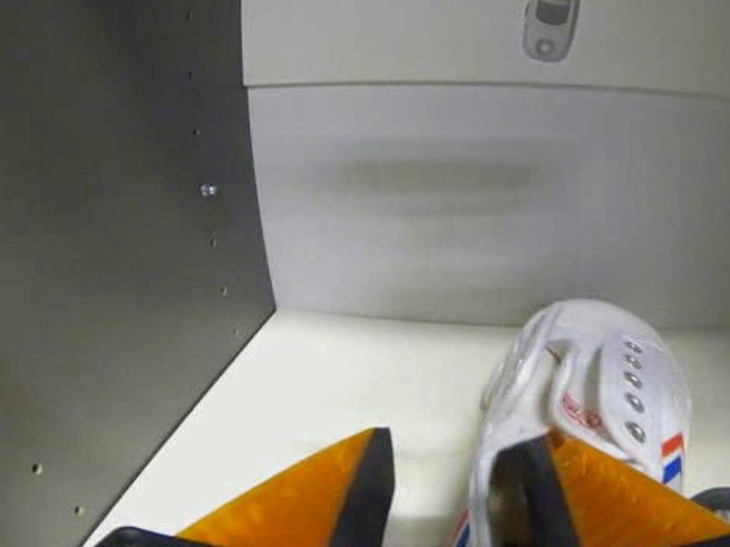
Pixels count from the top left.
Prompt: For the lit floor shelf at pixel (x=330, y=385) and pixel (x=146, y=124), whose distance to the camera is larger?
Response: lit floor shelf at pixel (x=330, y=385)

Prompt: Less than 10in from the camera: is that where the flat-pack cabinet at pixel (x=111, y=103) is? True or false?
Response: true

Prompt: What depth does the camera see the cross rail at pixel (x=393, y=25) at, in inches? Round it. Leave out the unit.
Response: 8

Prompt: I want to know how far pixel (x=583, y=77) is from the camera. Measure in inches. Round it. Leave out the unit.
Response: 8

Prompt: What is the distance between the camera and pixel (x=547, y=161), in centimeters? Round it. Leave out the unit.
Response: 22

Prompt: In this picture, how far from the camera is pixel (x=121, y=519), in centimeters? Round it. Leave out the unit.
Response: 17

